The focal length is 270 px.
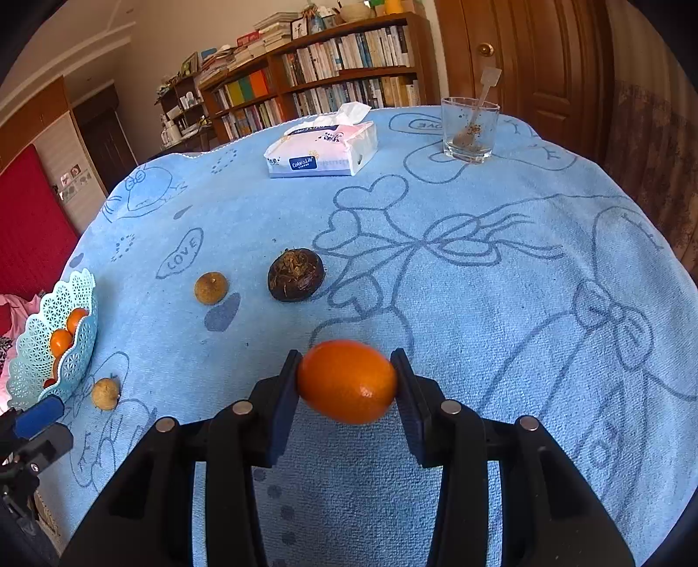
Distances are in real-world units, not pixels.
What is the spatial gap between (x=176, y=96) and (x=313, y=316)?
3166 mm

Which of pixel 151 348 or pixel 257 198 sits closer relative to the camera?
pixel 151 348

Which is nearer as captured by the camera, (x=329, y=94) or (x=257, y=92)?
(x=329, y=94)

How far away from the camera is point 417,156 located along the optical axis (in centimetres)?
29.4

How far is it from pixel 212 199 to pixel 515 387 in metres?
0.403

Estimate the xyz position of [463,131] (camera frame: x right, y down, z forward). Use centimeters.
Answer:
(13.8, -18.3, 25.4)

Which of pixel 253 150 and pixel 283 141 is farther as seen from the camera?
pixel 253 150

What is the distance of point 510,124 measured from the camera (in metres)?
0.320

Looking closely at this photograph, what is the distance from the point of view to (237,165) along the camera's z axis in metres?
0.413

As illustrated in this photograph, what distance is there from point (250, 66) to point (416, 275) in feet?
5.750

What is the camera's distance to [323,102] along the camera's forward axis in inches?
46.78

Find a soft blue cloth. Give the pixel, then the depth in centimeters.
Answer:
[502,305], 14.3 centimeters

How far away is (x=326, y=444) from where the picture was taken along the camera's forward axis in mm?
116

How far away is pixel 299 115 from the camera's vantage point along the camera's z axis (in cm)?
132.1

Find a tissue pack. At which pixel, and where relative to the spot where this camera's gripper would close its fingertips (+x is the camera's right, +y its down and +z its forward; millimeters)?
[323,148], offset (-27, -193, 145)

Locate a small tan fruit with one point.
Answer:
(210, 288)

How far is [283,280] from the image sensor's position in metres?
0.172

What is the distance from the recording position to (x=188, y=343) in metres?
0.176

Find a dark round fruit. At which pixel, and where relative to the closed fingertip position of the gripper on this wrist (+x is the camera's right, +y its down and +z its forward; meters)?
(295, 275), offset (-0.034, -0.044, 0.042)

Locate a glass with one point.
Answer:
[469,131]

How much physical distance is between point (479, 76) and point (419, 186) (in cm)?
117.3

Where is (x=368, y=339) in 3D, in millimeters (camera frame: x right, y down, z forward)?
(13, 30, 151)
